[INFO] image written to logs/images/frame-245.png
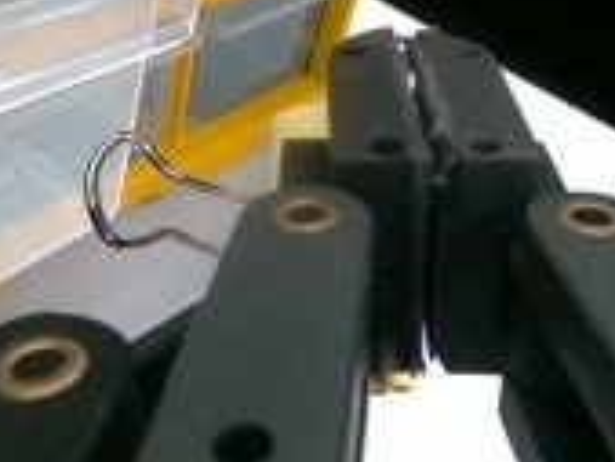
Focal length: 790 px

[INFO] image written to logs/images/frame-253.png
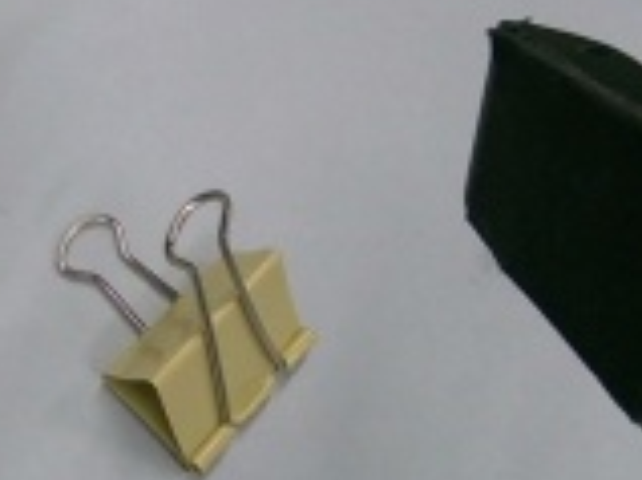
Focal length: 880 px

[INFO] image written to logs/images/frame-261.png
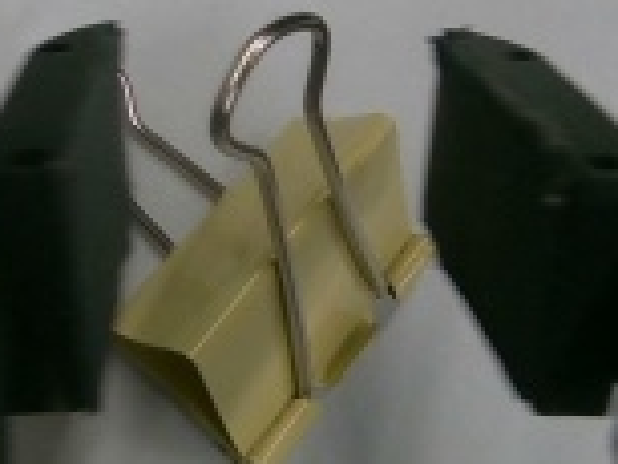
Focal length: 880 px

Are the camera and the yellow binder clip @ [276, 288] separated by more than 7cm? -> yes
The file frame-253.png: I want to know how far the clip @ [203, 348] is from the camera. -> 17.6cm or so.
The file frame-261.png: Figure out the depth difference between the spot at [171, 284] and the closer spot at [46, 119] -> About 3.0cm further away.
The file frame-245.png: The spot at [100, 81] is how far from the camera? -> That's 18.8cm.
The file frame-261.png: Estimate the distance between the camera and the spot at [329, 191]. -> It's about 10.7cm away.
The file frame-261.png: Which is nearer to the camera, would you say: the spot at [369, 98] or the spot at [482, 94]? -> The spot at [482, 94].
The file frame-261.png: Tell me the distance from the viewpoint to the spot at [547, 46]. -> 15.9cm from the camera.
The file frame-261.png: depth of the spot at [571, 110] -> It's 8.5cm away.
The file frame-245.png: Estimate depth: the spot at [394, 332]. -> That's 9.7cm.
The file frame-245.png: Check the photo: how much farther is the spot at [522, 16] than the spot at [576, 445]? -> 103.0cm more distance.
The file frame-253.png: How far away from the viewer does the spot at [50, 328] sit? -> 18.2cm from the camera.
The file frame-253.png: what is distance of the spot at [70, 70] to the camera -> Approximately 20.9cm.
